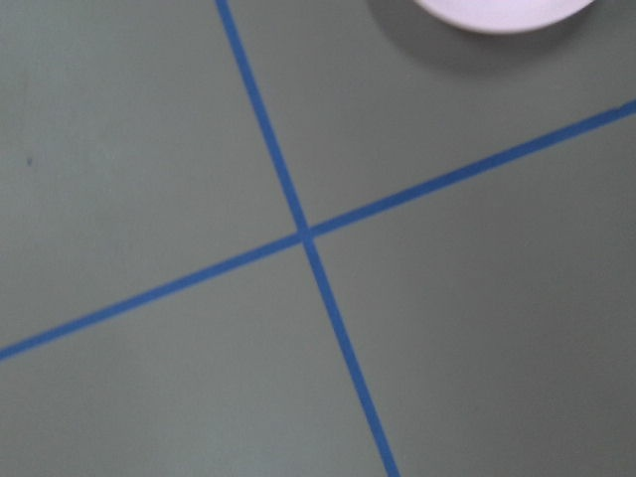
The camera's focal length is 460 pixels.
Compute the depth of the surface at column 552, row 34 in camera coordinates. (in cm) Digits only.
Answer:
36.6
From where this photo was taken, how far away is the surface at column 284, row 273 in cm? Digits only.
Answer:
40.0
What's the range from the camera to the surface at column 359, row 31 in cm? Digits only.
Answer:
38.6
dist the surface at column 93, row 101 to the surface at column 359, row 31 in cm? Digits only.
Answer:
24.4
What's the distance from my viewpoint to the surface at column 444, row 111 in cm? Digits only.
Answer:
37.9
